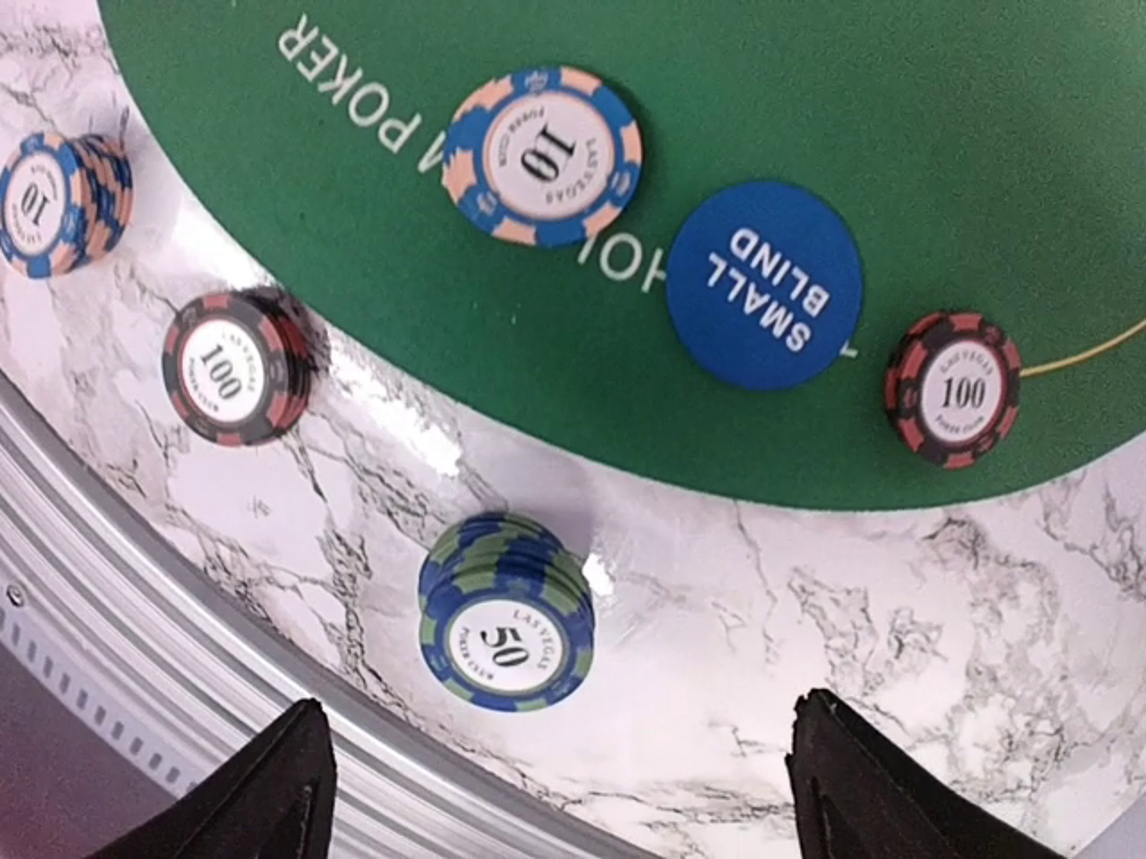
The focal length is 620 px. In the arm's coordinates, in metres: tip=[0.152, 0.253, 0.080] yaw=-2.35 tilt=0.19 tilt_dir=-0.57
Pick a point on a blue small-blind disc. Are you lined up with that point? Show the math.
Blue small-blind disc: at (765, 283)
Going straight down, the gripper lands at: (570, 619)
Offset right in the picture: about 0.045 m
Offset up in the picture: about 0.070 m
Picture right, in the arm's axes = (cos(yaw), sin(yaw)) = (cos(-2.35), sin(-2.35)) = (-0.703, -0.711)
Picture up, in the arm's axes = (-sin(yaw), cos(yaw)) = (0.711, -0.703)
Move = offset right * picture right + offset up * picture up = 0.045 * (-0.703, -0.711) + 0.070 * (0.711, -0.703) = (0.018, -0.081) m
Target = tip + move = (0.152, 0.253) + (0.018, -0.081) = (0.170, 0.172) m
Length of the move = sqrt(0.018^2 + (-0.081)^2) = 0.083 m
Lined up (within 0.02 m)? 0.083 >= 0.02, so no
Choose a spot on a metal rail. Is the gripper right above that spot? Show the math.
Metal rail: at (162, 645)
Going straight down, the gripper lands at: (570, 619)
Offset right in the picture: about -0.149 m
Offset up in the picture: about -0.050 m
Picture right, in the arm's axes = (cos(yaw), sin(yaw)) = (cos(-2.35), sin(-2.35)) = (-0.703, -0.711)
Picture up, in the arm's axes = (-sin(yaw), cos(yaw)) = (0.711, -0.703)
Move = offset right * picture right + offset up * picture up = -0.149 * (-0.703, -0.711) + (-0.050) * (0.711, -0.703) = (0.069, 0.141) m
Target = tip + move = (0.152, 0.253) + (0.069, 0.141) = (0.221, 0.394) m
Length of the move = sqrt(0.069^2 + 0.141^2) = 0.157 m
Lined up (within 0.02 m)? 0.157 >= 0.02, so no
